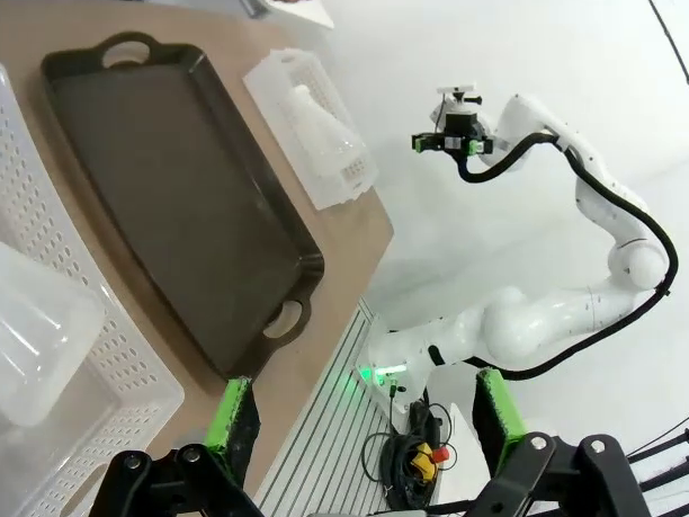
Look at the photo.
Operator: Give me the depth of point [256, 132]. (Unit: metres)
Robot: about 0.626 metres
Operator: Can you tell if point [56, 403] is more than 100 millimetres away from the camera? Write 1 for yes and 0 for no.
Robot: 1
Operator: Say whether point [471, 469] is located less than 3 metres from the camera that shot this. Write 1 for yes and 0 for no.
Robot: 1
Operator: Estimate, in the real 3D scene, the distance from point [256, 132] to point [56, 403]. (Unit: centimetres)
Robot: about 50.3 centimetres
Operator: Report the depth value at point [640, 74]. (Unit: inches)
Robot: about 42.0 inches
